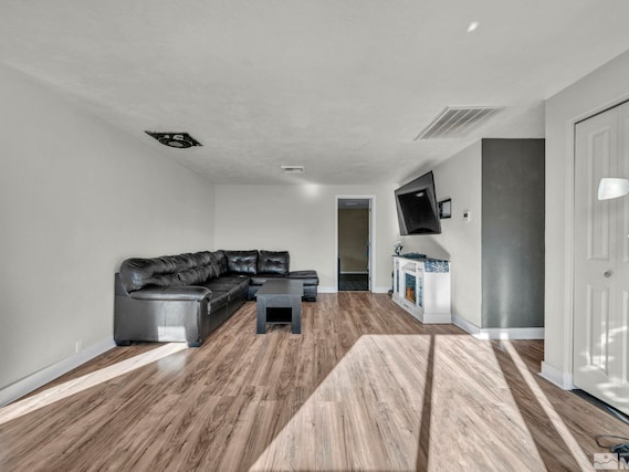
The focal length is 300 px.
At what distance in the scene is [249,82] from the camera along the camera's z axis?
2.32 m

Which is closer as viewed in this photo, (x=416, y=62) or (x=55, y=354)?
(x=416, y=62)

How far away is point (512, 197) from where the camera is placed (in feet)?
12.2

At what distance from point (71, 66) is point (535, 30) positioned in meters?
3.08

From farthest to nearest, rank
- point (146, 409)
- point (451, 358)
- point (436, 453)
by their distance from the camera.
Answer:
1. point (451, 358)
2. point (146, 409)
3. point (436, 453)

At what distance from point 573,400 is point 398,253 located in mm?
4150

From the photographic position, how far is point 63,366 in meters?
2.57

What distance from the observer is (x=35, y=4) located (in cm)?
153

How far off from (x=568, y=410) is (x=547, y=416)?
0.22 meters

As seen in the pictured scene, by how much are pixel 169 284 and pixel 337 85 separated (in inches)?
122

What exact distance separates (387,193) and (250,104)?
4735 mm

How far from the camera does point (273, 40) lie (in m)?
1.82

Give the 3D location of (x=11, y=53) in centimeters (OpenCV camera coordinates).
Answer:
(-206, -124, 196)

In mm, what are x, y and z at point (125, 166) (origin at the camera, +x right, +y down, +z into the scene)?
(-2266, -834, 3486)

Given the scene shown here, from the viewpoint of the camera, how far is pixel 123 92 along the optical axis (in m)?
2.48

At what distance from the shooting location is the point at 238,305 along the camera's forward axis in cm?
487

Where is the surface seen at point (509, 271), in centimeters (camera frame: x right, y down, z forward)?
(240, 44, 373)

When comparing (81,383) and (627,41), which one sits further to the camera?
(81,383)

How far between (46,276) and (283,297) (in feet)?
7.65

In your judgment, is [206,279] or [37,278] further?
[206,279]

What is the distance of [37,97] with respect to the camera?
93.2 inches

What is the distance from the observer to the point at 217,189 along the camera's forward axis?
677cm

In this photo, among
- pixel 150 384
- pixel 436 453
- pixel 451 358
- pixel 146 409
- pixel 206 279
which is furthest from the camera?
pixel 206 279
